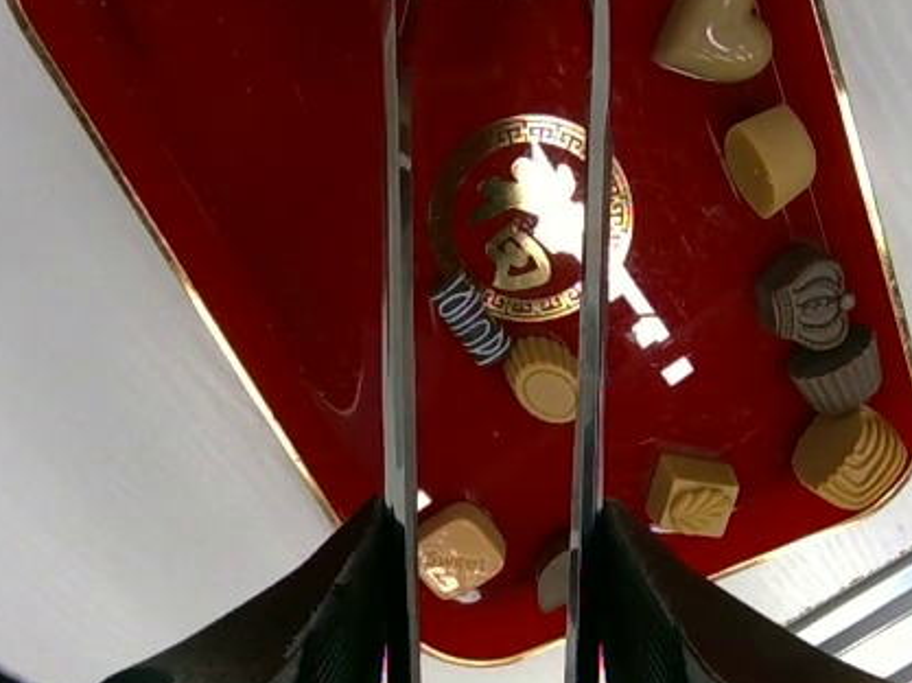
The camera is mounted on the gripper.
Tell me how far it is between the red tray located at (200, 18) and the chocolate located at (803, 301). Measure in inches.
Approximately 6.7 in
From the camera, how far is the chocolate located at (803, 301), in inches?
Approximately 9.2 in
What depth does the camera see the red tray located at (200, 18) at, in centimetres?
Approximately 20.9 cm
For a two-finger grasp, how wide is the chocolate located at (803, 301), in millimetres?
Approximately 25 mm
